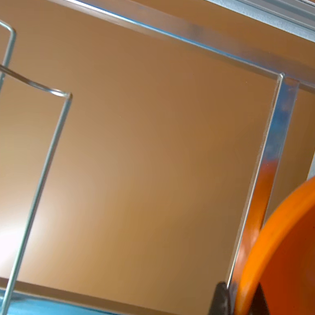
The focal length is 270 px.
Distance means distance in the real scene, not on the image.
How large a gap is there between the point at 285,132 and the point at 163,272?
0.435m

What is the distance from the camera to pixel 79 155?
1.729 feet

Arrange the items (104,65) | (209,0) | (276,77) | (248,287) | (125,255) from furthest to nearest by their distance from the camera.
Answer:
(125,255) → (104,65) → (209,0) → (276,77) → (248,287)

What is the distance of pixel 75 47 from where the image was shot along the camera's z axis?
50.5cm

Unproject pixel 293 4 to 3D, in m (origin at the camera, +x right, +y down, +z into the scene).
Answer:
(0.222, -0.240, 0.401)

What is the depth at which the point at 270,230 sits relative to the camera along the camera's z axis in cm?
7.4

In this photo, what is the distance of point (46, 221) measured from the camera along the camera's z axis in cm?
55.0

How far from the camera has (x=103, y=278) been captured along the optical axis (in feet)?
1.797

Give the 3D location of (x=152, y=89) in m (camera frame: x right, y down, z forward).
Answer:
(-0.005, -0.112, 0.492)

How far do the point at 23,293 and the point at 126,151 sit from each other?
1.156 feet

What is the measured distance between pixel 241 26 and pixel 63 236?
0.462m

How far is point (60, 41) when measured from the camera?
1.668 ft

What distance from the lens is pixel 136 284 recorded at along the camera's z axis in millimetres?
540

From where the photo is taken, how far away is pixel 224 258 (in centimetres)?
50.4

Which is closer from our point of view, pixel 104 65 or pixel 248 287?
pixel 248 287

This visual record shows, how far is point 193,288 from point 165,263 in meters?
0.071

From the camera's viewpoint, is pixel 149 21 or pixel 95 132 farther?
pixel 95 132

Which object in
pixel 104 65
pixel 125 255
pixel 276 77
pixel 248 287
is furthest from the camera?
pixel 125 255

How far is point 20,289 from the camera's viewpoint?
6.70 inches

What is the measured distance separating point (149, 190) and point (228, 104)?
0.200 m

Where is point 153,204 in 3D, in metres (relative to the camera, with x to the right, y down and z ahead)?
(0.000, 0.078, 0.515)

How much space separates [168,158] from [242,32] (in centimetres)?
24.8
